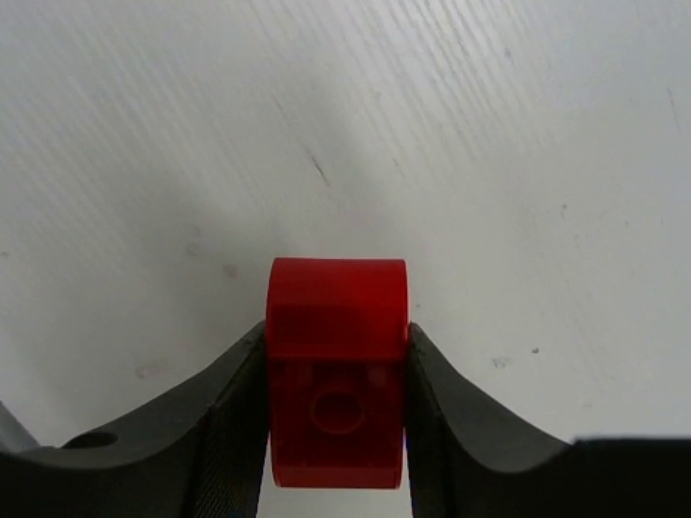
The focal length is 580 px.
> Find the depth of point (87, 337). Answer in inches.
8.8 inches
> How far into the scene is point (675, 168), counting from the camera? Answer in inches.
8.9 inches
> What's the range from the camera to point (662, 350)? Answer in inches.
9.8 inches
